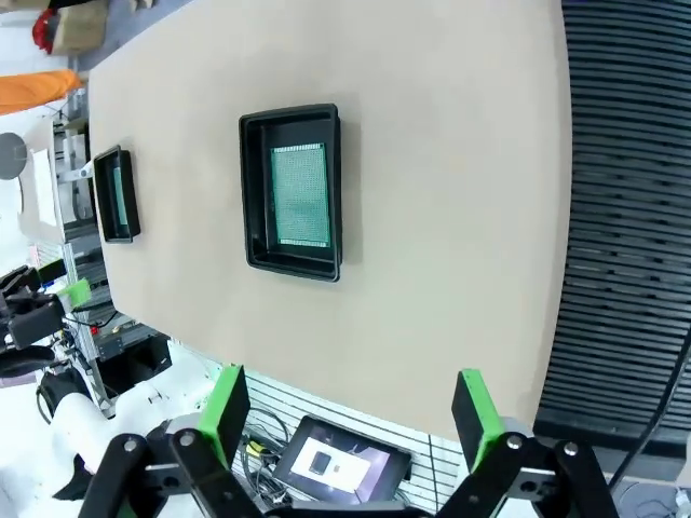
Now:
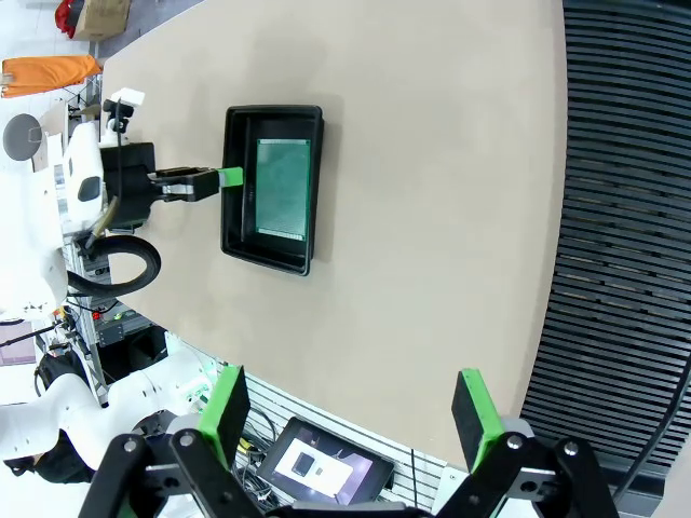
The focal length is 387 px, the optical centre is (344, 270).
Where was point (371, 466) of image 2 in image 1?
[389, 459]
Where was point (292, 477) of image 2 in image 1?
[309, 476]
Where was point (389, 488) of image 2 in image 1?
[407, 479]
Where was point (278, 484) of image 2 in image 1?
[295, 484]
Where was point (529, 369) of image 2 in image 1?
[546, 359]
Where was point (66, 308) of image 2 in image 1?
[63, 324]
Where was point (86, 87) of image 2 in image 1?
[68, 103]
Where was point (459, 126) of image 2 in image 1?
[463, 125]
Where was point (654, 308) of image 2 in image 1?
[662, 292]
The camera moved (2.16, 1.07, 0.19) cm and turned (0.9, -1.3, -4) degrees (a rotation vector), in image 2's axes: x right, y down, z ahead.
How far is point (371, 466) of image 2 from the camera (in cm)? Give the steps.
In image 1: (389, 459)
Lens distortion: too large to triangulate
Depth by eye ≈ 64.8 cm
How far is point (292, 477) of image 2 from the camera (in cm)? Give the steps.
In image 1: (309, 476)
Lens distortion: too large to triangulate
Depth by eye ≈ 66.7 cm
